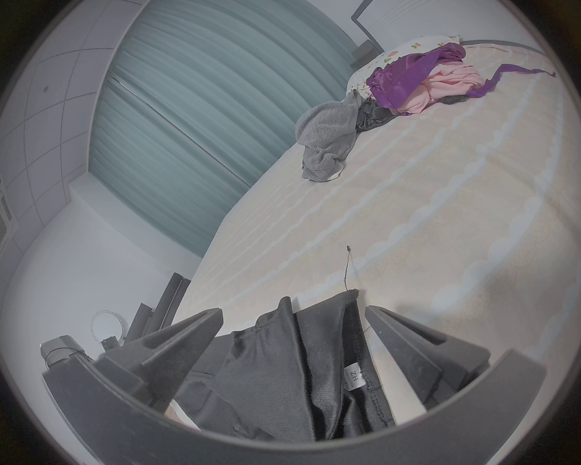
Operator: If you measured straight from the spot at column 170, row 132 to the spot at column 201, row 218 with a ruler, what would you get? A rough figure will do.
Robot: The 3D distance between the spot at column 170, row 132 and the spot at column 201, row 218 comes to 44 inches.
Operator: I want the one farther from the camera, the spot at column 170, row 132 or the spot at column 196, row 220.
Robot: Of the two, the spot at column 170, row 132 and the spot at column 196, row 220, the farther is the spot at column 196, row 220.
Operator: Say the depth of the spot at column 201, row 218. A rough figure will do.
Robot: Looking through the camera, the spot at column 201, row 218 is about 76 inches away.
Operator: If you measured from the camera, how much farther would the spot at column 275, row 131 be than the spot at column 413, row 305? A rough figure will do.
Robot: Taking the spot at column 413, row 305 as the reference, the spot at column 275, row 131 is farther away by 46 inches.
Operator: In this picture, how far from the camera is the spot at column 364, row 261? A rough figure will do.
Robot: The camera is separated from the spot at column 364, row 261 by 6 inches.
Operator: Please report the distance between the lens and the spot at column 293, row 305. A rough figure will do.
Robot: The distance between the lens and the spot at column 293, row 305 is 8 inches.
